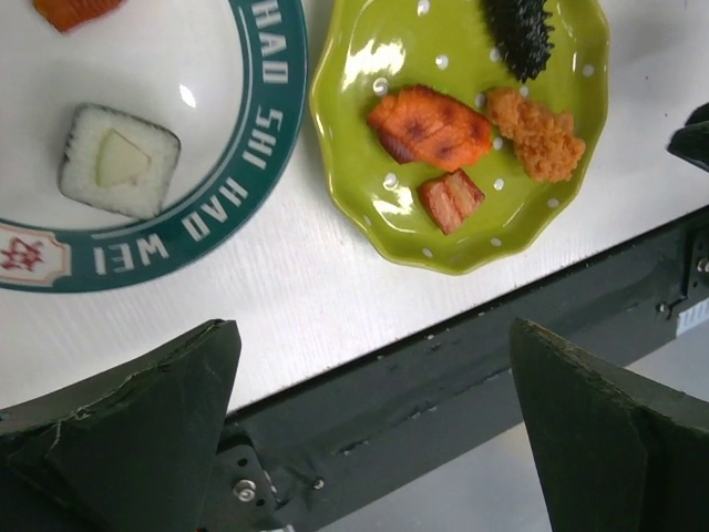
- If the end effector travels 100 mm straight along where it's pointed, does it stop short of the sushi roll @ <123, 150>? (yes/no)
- No
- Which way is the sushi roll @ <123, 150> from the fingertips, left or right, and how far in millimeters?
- Left: 104 mm
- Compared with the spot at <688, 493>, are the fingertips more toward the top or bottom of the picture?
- Top
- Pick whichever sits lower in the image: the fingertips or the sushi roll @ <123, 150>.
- The fingertips
